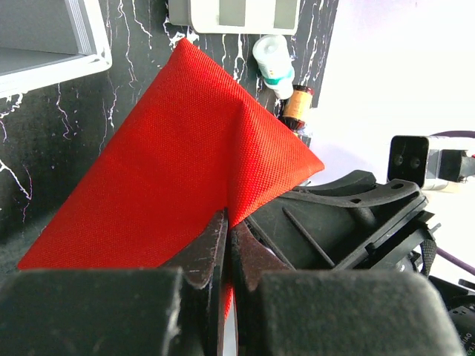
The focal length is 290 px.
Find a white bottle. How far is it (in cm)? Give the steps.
Pixel: (269, 50)
Edge pixels: (261, 71), (291, 63)
Apparent span = √((291 - 261)² + (71 - 63)²) = 31 px
Physical span ≈ 4.3 cm
Depth = focal length · physical span / apparent span = 290 · 4.3 / 31 = 40.2 cm
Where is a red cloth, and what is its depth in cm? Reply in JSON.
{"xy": [198, 150], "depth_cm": 16.4}
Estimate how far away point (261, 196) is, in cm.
13.1
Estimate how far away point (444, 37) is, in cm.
59.5
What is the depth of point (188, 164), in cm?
16.5
